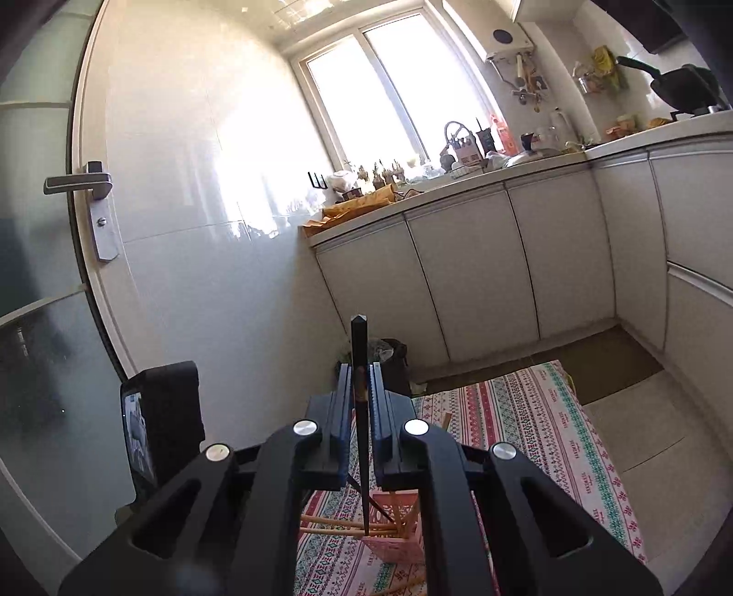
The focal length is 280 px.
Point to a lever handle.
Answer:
(78,183)

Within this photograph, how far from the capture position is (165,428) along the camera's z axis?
0.097m

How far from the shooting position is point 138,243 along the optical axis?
0.438 meters

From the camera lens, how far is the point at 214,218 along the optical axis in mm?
668

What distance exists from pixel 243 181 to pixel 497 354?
1.158 metres

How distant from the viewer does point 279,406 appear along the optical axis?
723 millimetres

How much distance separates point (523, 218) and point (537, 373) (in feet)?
2.023

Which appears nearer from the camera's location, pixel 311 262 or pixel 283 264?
pixel 283 264

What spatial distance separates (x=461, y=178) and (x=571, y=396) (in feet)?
3.904

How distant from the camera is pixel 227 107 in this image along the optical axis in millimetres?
773

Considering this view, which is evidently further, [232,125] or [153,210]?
[232,125]

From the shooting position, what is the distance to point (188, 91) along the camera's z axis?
589 mm

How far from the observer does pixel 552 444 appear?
0.334m

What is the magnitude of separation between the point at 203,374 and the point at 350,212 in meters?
0.768

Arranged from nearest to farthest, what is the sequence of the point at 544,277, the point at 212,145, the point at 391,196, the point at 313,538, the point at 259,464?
the point at 259,464 < the point at 313,538 < the point at 212,145 < the point at 544,277 < the point at 391,196

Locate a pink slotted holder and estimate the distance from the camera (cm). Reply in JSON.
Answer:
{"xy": [394, 545], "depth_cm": 22.5}

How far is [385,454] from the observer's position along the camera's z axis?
7.1 cm

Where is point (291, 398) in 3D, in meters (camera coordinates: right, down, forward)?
(-0.206, 0.278, 0.781)

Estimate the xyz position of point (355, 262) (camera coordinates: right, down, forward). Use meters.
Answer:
(-0.023, -0.160, 1.097)
